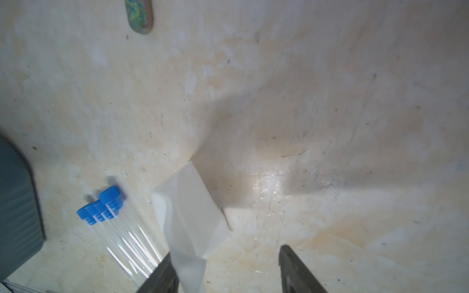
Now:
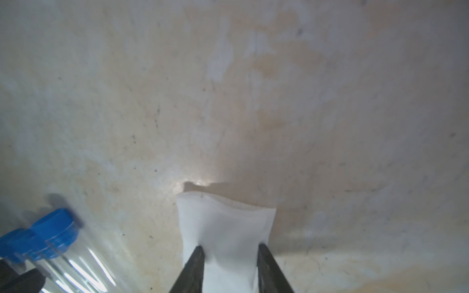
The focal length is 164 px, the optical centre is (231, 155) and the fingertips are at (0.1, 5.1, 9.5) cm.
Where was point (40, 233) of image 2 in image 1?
[102, 200]
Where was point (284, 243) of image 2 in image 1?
[252, 200]
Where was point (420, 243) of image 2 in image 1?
[346, 194]
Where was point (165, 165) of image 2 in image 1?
[170, 150]
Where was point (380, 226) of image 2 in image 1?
[313, 182]
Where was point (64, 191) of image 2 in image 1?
[114, 173]
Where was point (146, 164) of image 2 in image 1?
[159, 150]
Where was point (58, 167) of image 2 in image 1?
[111, 157]
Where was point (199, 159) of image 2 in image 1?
[188, 143]
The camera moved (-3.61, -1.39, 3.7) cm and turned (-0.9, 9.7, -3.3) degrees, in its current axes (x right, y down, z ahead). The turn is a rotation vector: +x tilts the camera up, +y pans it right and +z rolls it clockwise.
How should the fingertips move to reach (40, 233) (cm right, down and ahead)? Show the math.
In image 1: (102, 200)
Lens distortion: small
Corrected for the turn = (102, 200) rotated by (0.9, -9.7, 3.3) degrees = (47, 195)
Disparity in y = 195 - 233 = -38 px
Pixels from centre = 195 - 155 = 40 px
Depth = (focal length * move down - pixels from centre * move ahead) / disparity = (164 * (-1.39) - 40 * 3.7) / (-38) = (-227.96 - 148) / (-38) = -375.96 / (-38) = 9.9 cm
Right of the camera ≈ -11.6 cm
Down from the camera ≈ 4.4 cm
Offset = (right, down, depth) - fingertips = (-11.6, 4.4, 9.9) - (0.1, 5.1, 9.5) = (-11.7, -0.7, 0.4) cm
Is that point where the fingertips would close? no
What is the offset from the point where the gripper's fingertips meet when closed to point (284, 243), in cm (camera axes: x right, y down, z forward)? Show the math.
In image 1: (252, 200)
Lens distortion: small
Corrected for the turn = (252, 200) rotated by (0.9, -9.7, 3.3) degrees = (222, 197)
Disparity in x = 222 - 284 = -62 px
Pixels from centre = 222 - 231 = -9 px
Depth = (focal length * move right - pixels from centre * move ahead) / disparity = (164 * (-3.61) - (-9) * 3.7) / (-62) = (-592.04 - (-33.3)) / (-62) = -558.74 / (-62) = 9.0 cm
Right of the camera ≈ 2.9 cm
Down from the camera ≈ 4.5 cm
Offset = (right, down, depth) - fingertips = (2.9, 4.5, 9.0) - (0.1, 5.1, 9.5) = (2.8, -0.6, -0.5) cm
Is that point where the fingertips would close? maybe
